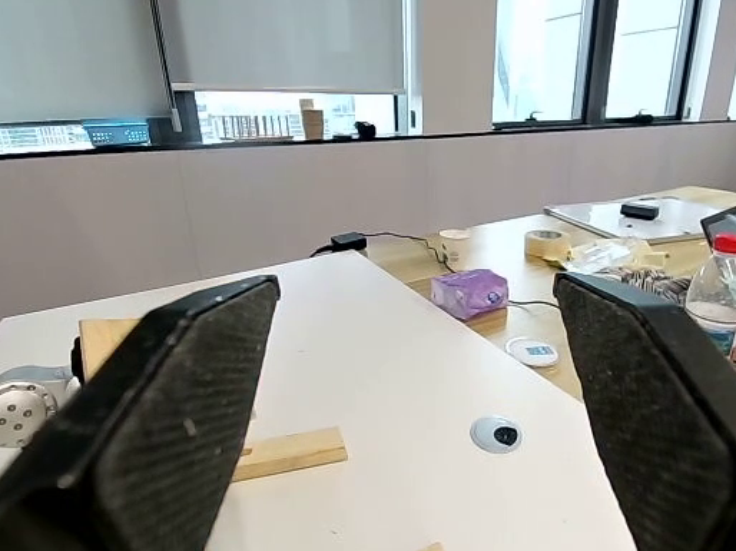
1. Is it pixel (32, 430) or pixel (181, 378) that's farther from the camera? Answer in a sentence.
Looking at pixel (32, 430) and pixel (181, 378), the one further back is pixel (32, 430).
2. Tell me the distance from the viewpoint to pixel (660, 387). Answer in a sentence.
From the viewpoint of this photo, pixel (660, 387) is 5.9 cm away.
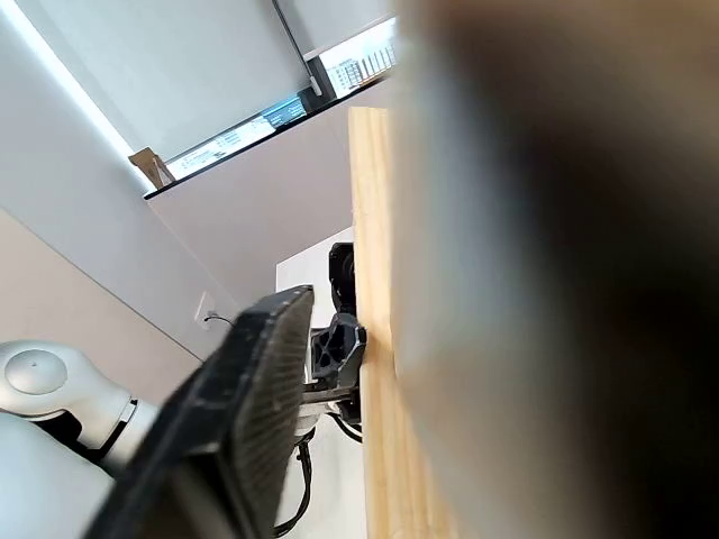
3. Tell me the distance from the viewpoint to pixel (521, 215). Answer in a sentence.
From the viewpoint of this photo, pixel (521, 215) is 6.4 cm away.
